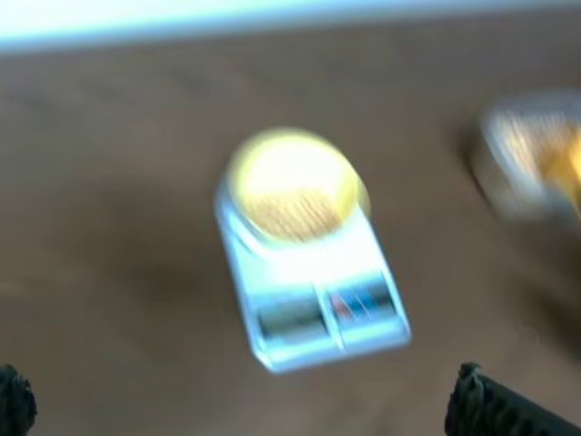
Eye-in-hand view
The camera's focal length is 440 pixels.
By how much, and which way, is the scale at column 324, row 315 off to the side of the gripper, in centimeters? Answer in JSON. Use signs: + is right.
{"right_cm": 7.7}
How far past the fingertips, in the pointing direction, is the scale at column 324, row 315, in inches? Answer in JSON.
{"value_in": 11.2}
